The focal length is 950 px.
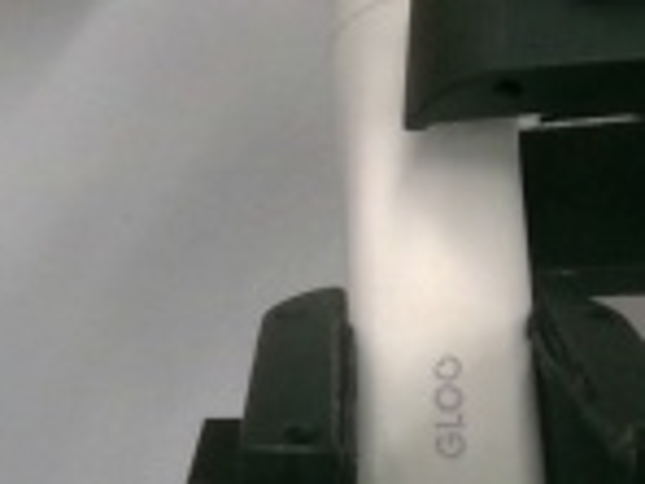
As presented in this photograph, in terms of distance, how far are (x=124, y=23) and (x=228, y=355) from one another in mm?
91

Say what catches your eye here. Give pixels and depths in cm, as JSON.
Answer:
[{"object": "white tube marked GLOO", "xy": [437, 403], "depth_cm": 8.2}]

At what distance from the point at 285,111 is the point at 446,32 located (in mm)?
155

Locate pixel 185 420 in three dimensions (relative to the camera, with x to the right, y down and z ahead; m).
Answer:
(-0.029, 0.039, 0.202)

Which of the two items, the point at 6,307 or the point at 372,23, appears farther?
the point at 6,307

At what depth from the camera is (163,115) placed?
0.764 feet

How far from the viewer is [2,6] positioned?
244 mm

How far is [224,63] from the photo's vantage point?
0.786 ft

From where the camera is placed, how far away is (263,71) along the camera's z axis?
23.9 cm

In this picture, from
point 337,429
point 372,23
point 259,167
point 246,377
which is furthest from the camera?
point 259,167

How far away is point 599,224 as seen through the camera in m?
0.106

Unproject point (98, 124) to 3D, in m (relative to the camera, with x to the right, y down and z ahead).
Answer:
(-0.054, -0.028, 0.231)

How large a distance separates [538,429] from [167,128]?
0.164 meters

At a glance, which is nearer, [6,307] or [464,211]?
[464,211]

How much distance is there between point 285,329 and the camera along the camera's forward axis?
0.090m

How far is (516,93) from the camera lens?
0.079 meters

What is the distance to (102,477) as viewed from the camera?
196 millimetres

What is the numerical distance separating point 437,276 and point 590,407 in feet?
0.060
